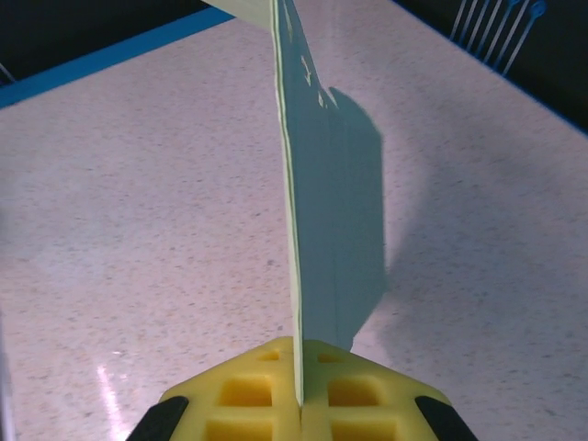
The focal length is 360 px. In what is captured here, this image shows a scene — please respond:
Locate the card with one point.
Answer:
(332, 212)

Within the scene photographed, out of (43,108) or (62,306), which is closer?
(62,306)

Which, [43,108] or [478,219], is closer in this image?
[478,219]

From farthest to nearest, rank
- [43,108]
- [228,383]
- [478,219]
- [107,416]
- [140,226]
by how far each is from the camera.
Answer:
[43,108], [140,226], [478,219], [107,416], [228,383]

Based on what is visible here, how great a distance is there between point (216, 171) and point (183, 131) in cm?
9.2

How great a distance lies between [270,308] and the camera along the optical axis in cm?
36.6

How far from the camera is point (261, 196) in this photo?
43.8cm

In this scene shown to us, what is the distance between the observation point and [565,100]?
47.6cm

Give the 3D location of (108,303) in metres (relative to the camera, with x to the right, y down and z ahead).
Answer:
(-0.198, 0.084, 0.379)

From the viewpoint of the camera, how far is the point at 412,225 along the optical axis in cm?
40.3

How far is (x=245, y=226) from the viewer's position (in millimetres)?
417

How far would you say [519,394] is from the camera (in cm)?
31.1

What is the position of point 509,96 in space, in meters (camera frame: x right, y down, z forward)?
(0.296, -0.176, 0.493)

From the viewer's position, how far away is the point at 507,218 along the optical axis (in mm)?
399

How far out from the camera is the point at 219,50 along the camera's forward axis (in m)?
0.59

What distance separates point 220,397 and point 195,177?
0.42 metres

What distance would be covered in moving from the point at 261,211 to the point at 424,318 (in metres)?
0.21

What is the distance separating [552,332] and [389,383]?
35.6 cm
